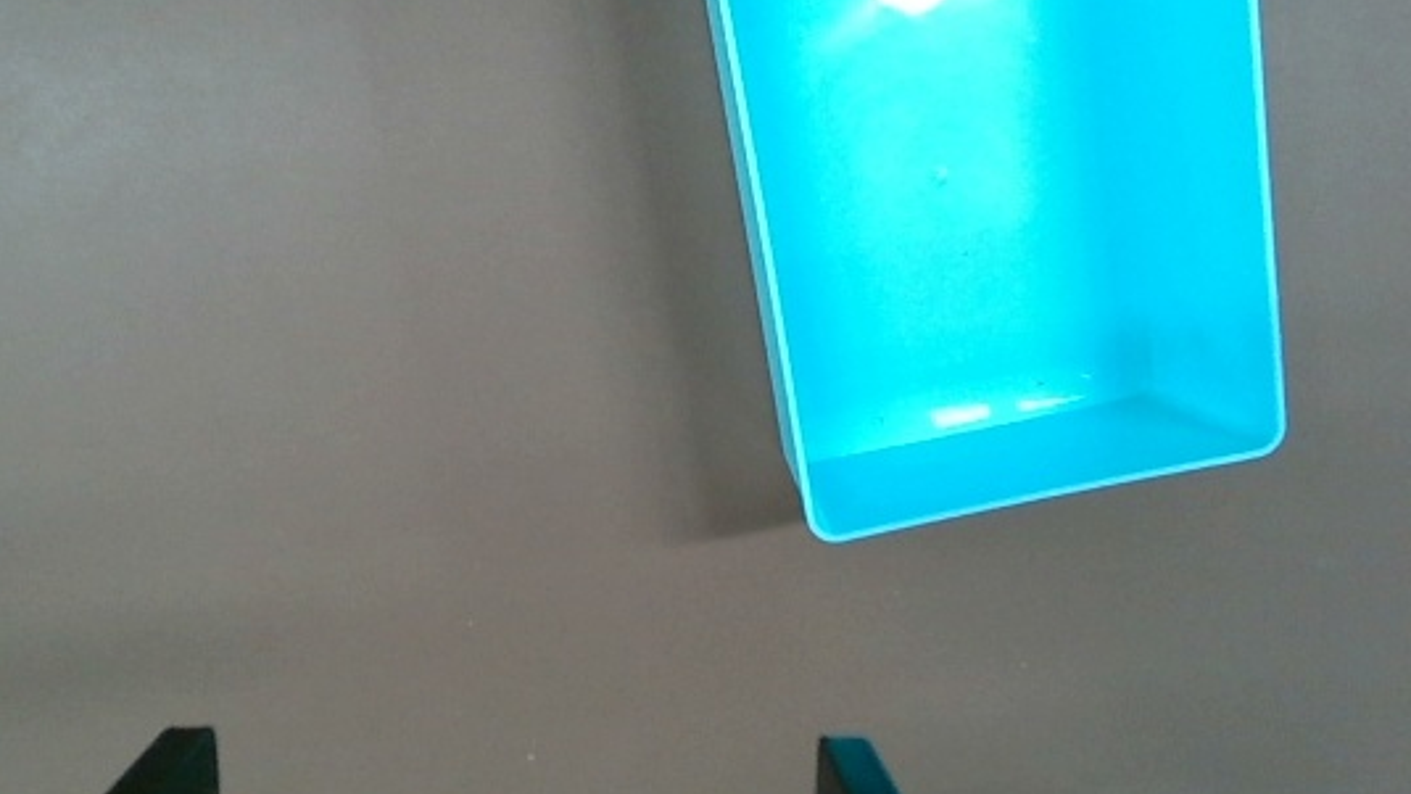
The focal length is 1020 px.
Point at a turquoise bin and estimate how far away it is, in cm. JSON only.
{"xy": [985, 11], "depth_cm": 56.0}
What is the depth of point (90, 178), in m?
0.568
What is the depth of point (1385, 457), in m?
0.615
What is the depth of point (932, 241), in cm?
58.5
